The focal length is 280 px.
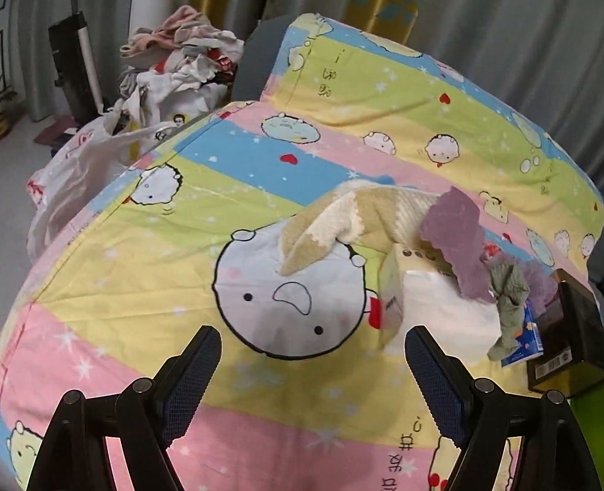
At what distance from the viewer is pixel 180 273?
0.744ft

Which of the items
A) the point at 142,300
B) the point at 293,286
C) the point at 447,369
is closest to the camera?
the point at 447,369

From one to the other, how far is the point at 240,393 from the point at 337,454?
0.288ft

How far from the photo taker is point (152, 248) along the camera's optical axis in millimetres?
232

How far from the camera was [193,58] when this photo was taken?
0.428 metres

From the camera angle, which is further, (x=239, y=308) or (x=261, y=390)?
(x=239, y=308)

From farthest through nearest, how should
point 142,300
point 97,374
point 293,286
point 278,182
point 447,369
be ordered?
point 278,182 → point 293,286 → point 142,300 → point 97,374 → point 447,369

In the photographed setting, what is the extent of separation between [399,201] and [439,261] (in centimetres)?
7.4

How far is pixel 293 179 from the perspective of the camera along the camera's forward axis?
350mm

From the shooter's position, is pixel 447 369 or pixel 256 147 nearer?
pixel 447 369

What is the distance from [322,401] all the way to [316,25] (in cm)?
62.7

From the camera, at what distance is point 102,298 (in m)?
0.188

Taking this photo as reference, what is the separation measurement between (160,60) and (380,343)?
625mm

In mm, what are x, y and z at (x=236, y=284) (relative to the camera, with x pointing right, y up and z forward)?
(-58, -34, 237)

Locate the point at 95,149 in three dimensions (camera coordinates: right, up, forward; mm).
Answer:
(-339, 159, 340)

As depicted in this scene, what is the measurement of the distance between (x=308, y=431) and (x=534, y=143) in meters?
0.724

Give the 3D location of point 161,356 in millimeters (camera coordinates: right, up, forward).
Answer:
(-108, -83, 178)

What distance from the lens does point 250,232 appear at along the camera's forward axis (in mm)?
274

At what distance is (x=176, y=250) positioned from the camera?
23.9cm

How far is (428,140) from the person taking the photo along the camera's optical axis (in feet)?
1.597

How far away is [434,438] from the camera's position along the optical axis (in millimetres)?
177

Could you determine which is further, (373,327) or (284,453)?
(373,327)

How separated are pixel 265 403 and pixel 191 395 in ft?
0.395
